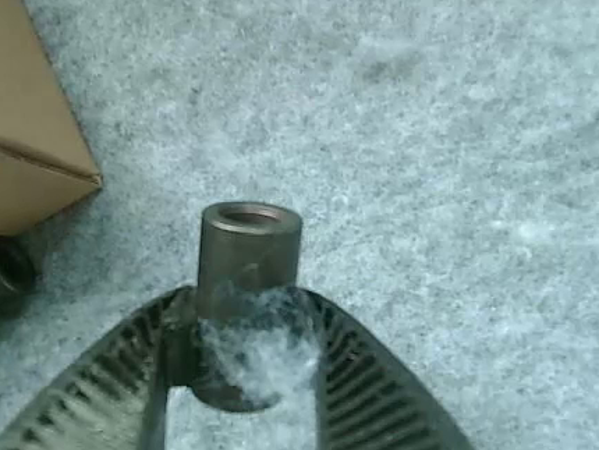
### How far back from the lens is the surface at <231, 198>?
The range from the camera to the surface at <231, 198> is 17.0 centimeters.

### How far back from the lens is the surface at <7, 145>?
The range from the camera to the surface at <7, 145> is 13.7 centimeters.

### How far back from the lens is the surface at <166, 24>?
The range from the camera to the surface at <166, 24> is 18.0 centimeters.

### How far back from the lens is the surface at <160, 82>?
The range from the camera to the surface at <160, 82> is 17.8 centimeters.

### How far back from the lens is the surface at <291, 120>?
The range from the camera to the surface at <291, 120> is 16.9 centimeters.

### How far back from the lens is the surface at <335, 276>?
The range from the camera to the surface at <335, 276> is 16.2 centimeters.

